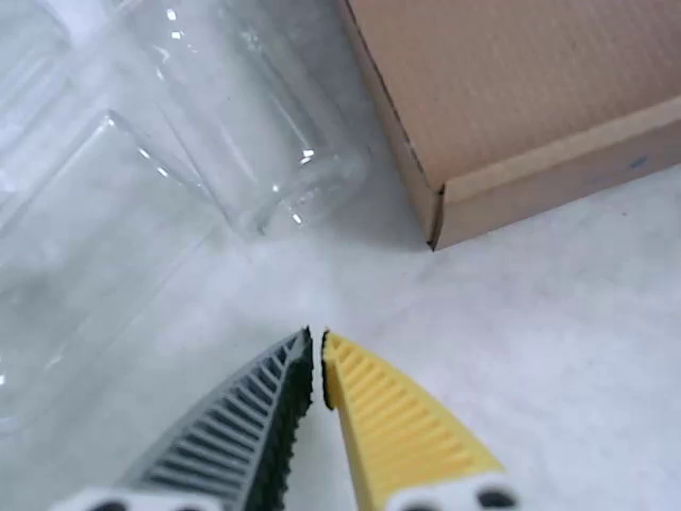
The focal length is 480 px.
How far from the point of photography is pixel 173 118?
6.94 inches

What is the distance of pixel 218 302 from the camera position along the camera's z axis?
173 millimetres

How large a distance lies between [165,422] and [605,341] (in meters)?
0.15

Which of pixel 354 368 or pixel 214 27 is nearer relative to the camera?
pixel 354 368

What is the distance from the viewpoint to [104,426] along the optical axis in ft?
0.56

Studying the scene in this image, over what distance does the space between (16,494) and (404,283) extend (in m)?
0.16

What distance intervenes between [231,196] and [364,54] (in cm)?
6.9

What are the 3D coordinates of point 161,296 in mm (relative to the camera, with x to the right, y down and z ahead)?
(-65, 14, 175)

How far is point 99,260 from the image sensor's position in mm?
175

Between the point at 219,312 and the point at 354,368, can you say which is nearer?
the point at 354,368

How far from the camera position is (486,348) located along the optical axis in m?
0.16

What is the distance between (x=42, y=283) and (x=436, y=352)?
14.4 cm

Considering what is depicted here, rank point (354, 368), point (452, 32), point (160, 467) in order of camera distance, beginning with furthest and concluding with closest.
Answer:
point (452, 32), point (354, 368), point (160, 467)

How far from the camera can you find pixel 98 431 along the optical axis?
0.17m

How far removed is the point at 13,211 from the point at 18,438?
0.270ft

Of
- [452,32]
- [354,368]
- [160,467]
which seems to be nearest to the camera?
[160,467]

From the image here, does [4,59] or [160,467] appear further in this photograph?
[4,59]

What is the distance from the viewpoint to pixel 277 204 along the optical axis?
0.537 ft

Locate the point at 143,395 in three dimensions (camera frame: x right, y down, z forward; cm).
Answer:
(-7.0, 4.9, 17.1)

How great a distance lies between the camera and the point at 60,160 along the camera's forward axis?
181mm

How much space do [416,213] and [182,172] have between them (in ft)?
0.29

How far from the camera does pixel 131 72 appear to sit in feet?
0.60

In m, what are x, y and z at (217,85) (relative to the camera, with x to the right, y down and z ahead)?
(-0.044, -0.061, 0.172)
